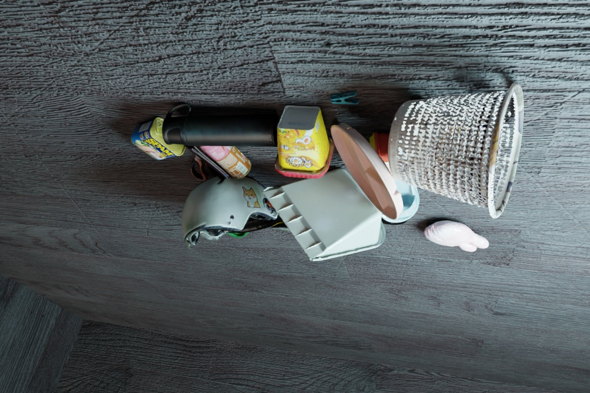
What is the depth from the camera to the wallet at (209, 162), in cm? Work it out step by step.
Edges: (191, 146), (227, 178)
Actual span parallel to the image plane ≈ 11.2 cm
Span in the image = √((227 − 191)² + (178 − 146)²) = 48 px
Focal length ≈ 500 px
Distance from the camera = focal length × actual span / span in the image = 500 × 11.2 / 48 = 116.7 cm
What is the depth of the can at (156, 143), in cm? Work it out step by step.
Edges: (142, 123), (169, 157)
Actual span parallel to the image plane ≈ 10.4 cm
Span in the image = √((169 − 142)² + (157 − 123)²) = 43 px
Distance from the camera = focal length × actual span / span in the image = 500 × 10.4 / 43 = 120.9 cm
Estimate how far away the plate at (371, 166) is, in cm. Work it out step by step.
Edges: (334, 124), (399, 215)
Actual span parallel to the image plane ≈ 22.7 cm
Span in the image = √((399 − 334)² + (215 − 124)²) = 112 px
Distance from the camera = focal length × actual span / span in the image = 500 × 22.7 / 112 = 101.3 cm
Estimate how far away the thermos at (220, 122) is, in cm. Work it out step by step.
Edges: (162, 124), (276, 131)
Actual span parallel to the image plane ≈ 24.1 cm
Span in the image = √((276 − 162)² + (131 − 124)²) = 114 px
Distance from the camera = focal length × actual span / span in the image = 500 × 24.1 / 114 = 105.7 cm
